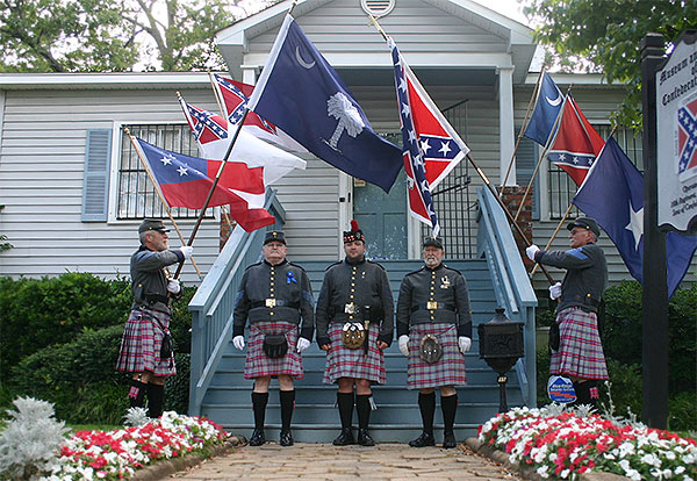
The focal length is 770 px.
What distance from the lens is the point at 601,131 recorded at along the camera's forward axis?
11.9 meters

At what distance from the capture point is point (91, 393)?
8.00 metres

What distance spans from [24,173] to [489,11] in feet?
24.6

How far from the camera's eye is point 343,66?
10633 mm

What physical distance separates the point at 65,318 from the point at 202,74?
14.0 feet

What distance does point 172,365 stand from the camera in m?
6.62

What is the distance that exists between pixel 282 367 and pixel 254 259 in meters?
2.80

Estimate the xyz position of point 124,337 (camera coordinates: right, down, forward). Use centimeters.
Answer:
(-187, 81, 645)

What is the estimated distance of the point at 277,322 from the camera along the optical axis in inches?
257

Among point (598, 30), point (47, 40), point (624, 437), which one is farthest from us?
point (47, 40)

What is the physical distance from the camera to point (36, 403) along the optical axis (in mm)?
3975

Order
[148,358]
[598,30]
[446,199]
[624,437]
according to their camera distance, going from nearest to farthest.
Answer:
[624,437] < [148,358] < [598,30] < [446,199]

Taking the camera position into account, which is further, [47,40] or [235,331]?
[47,40]

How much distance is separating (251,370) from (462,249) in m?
5.35

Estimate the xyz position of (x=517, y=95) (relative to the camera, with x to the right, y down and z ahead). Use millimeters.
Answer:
(2604, -2228, 11844)

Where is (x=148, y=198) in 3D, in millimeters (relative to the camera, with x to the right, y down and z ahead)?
(-3107, -657, 11922)

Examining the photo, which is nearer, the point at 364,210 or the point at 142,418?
the point at 142,418

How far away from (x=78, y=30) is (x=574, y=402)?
60.3ft

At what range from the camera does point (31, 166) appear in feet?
39.8

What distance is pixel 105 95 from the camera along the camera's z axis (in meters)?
12.3

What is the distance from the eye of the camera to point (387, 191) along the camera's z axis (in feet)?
21.3

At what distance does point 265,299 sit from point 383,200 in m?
5.29

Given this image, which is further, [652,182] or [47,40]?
[47,40]
